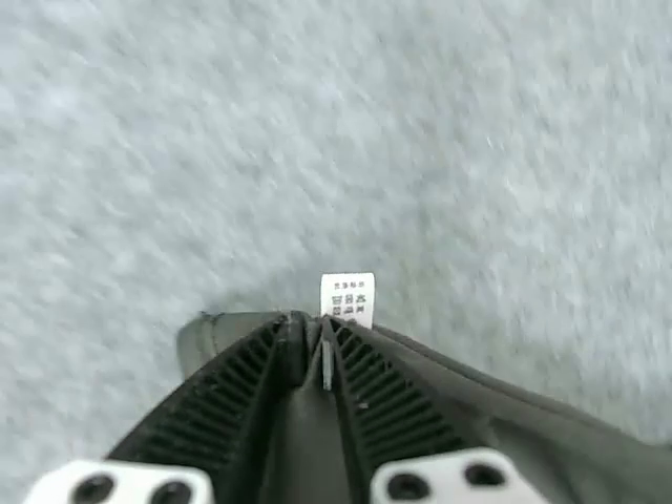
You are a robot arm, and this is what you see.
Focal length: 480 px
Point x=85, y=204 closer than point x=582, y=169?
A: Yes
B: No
A
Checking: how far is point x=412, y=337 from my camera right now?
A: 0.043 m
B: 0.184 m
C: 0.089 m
B
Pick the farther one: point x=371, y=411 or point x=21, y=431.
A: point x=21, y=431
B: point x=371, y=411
A
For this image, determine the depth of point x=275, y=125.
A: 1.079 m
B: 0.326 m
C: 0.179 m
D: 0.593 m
C
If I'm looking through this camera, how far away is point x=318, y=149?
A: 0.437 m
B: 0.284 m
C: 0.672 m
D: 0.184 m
D
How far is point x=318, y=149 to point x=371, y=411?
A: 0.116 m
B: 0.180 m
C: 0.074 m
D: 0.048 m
A
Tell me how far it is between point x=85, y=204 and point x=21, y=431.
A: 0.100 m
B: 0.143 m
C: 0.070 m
C
